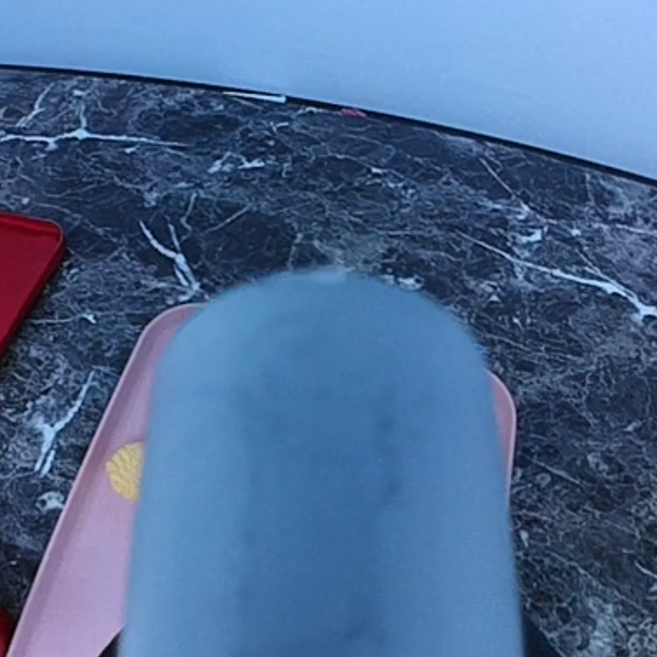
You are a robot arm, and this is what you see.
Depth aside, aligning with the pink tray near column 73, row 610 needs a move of 13 cm left and 16 cm down.
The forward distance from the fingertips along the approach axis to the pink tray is 9 cm.
